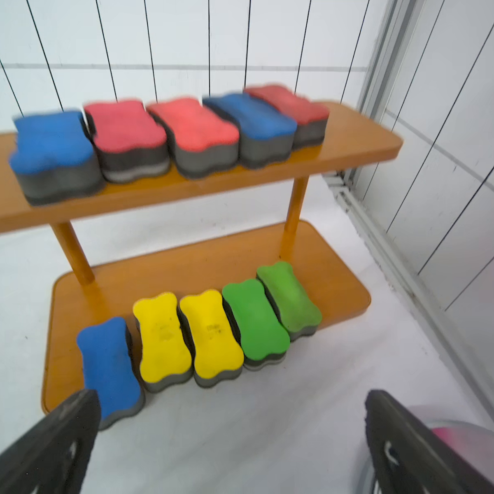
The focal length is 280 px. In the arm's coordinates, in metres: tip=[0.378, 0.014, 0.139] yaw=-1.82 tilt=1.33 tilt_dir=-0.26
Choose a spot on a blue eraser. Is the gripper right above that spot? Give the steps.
Blue eraser: at (110, 364)
Spot straight below the gripper: (223, 492)
Error right in the picture ≈ -0.085 m
Error up in the picture ≈ 0.062 m
Picture right, in the arm's axes = (cos(yaw), sin(yaw)) = (cos(-1.82), sin(-1.82)) = (-0.247, -0.969)
Picture up, in the arm's axes = (-sin(yaw), cos(yaw)) = (0.969, -0.247)
Move = error right × picture right + error up × picture up = -0.085 × (-0.247, -0.969) + 0.062 × (0.969, -0.247) = (0.081, 0.067) m
New position = tip + move = (0.378, 0.014) + (0.081, 0.067) = (0.459, 0.081) m
Length of the move = √(0.081² + 0.067²) = 0.105 m
Lined up (within 0.02 m)? 0.105 ≥ 0.02, so no
